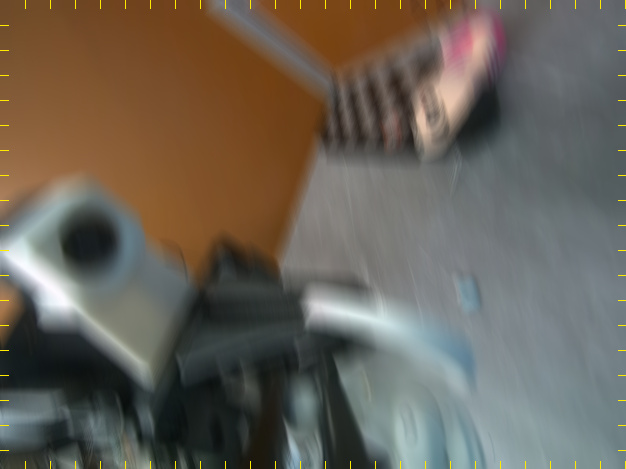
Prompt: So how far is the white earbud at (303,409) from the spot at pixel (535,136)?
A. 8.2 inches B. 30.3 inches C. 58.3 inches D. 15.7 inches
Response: D

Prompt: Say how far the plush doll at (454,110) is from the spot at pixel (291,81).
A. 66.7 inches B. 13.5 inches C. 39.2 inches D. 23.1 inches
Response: D

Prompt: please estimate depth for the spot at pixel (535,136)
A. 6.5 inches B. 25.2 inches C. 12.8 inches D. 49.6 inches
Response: C

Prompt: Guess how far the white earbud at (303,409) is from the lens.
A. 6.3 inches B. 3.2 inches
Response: B

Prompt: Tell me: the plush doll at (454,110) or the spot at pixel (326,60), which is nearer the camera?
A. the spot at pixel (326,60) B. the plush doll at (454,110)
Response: B

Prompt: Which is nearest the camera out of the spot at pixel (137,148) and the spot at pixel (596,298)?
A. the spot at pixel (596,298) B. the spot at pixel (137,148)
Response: A

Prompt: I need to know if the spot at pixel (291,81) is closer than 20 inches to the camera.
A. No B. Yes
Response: A

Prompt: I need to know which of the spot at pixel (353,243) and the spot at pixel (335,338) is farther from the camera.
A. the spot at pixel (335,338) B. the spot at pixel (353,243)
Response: B

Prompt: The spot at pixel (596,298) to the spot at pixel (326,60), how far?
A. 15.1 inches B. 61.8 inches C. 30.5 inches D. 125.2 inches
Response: C

